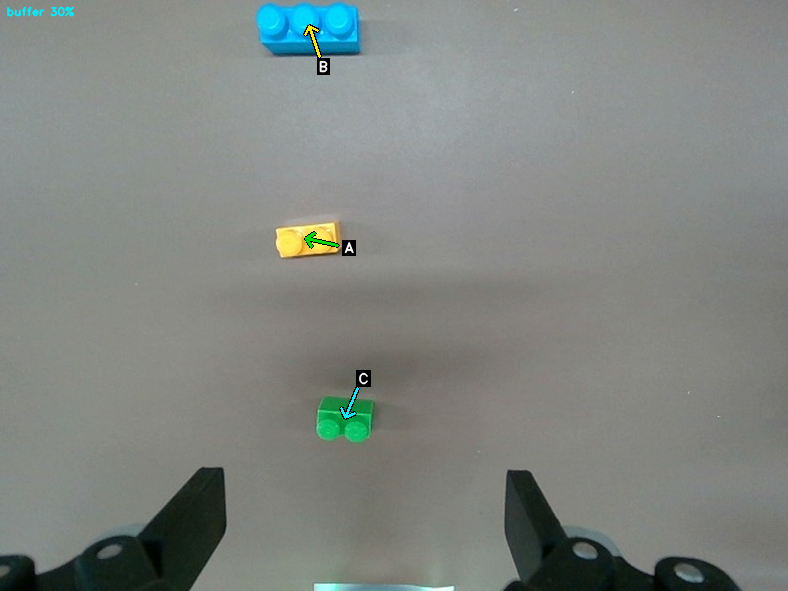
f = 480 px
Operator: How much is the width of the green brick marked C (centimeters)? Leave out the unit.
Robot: 6.4
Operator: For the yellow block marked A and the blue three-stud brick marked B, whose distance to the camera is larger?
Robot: yellow block
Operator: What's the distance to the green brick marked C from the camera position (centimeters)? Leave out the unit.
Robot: 55.3
